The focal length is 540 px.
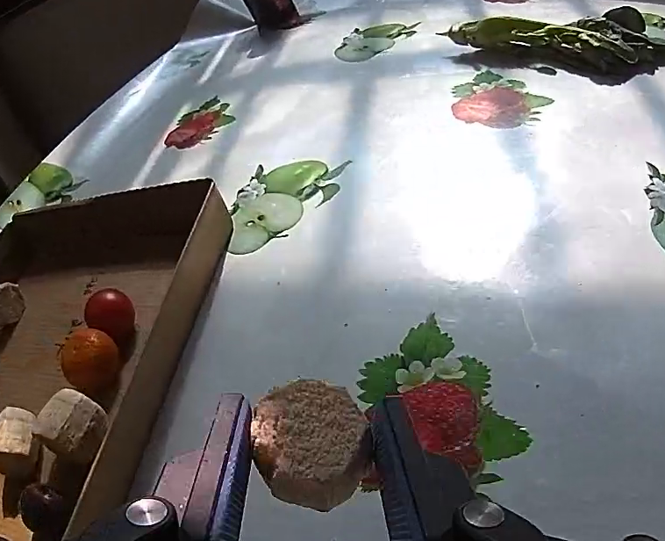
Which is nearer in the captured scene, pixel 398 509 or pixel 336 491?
pixel 398 509

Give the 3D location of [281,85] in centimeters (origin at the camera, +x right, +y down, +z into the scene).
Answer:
(-4.7, -17.3, 48.2)

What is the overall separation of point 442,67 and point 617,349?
29.7cm

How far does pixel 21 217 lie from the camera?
374 millimetres

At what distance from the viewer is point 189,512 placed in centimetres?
7.7

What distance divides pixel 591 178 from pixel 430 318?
0.434 ft

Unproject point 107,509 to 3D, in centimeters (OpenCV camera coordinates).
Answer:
(-9.7, 10.4, 20.3)

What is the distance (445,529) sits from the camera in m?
0.073

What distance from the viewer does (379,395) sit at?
8.94 inches

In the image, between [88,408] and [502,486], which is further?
[88,408]

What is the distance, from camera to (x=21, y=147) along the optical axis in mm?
1770

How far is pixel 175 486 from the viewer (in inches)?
3.28

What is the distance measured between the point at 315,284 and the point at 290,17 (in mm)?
475

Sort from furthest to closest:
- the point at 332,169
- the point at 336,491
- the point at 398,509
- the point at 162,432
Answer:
1. the point at 332,169
2. the point at 162,432
3. the point at 336,491
4. the point at 398,509

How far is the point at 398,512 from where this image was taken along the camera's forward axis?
84mm

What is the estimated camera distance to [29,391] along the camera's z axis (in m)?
0.282

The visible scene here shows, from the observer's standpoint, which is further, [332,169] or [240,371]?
[332,169]

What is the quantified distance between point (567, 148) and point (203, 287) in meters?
0.235

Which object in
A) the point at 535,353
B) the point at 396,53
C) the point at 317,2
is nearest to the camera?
the point at 535,353

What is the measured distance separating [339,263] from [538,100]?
194 millimetres

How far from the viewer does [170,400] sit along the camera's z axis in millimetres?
256

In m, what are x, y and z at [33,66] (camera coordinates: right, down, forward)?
(-1.089, -0.754, 1.659)

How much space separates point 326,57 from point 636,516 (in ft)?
1.539
